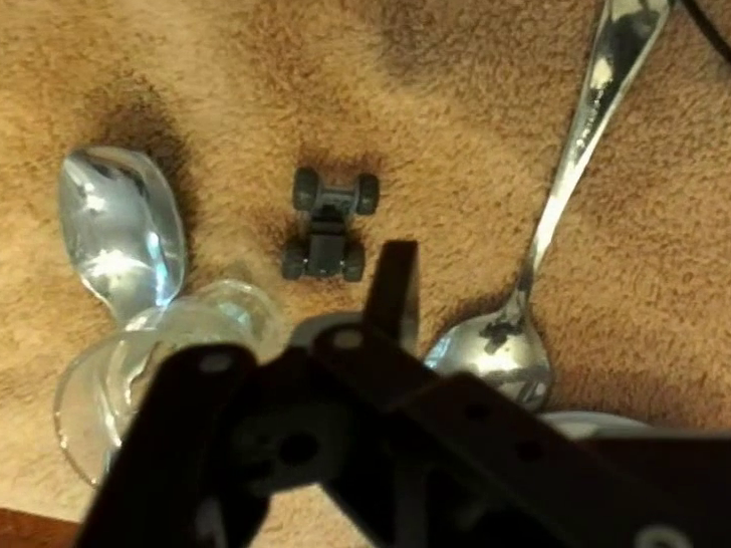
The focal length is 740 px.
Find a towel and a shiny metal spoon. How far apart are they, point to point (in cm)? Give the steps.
Towel: pixel (159, 17), depth ≈ 22.5 cm
Shiny metal spoon: pixel (118, 210), depth ≈ 22.0 cm
Gap in the image plane ≈ 6.0 cm
Depth gap = 22.5 − 22.0 = 0.5 cm
Total distance = √(gap in the image plane² + depth gap²) = √(6.0² + 0.5²) = 6.0 cm
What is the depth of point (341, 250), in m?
0.233
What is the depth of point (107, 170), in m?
0.215
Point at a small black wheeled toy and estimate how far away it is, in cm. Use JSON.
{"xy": [319, 255], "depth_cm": 23.1}
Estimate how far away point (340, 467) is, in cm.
11.6
